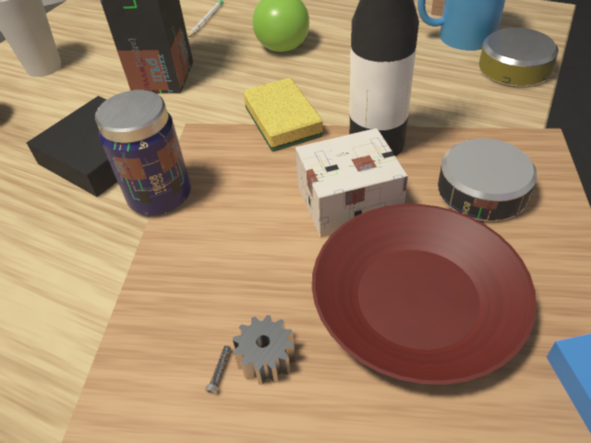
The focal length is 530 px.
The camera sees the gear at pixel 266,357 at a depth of 0.385m.
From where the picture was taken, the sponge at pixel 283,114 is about 0.580m away.
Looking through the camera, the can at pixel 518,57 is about 0.610m away.
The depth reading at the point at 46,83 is 0.698m.
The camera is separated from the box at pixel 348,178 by 0.464m.
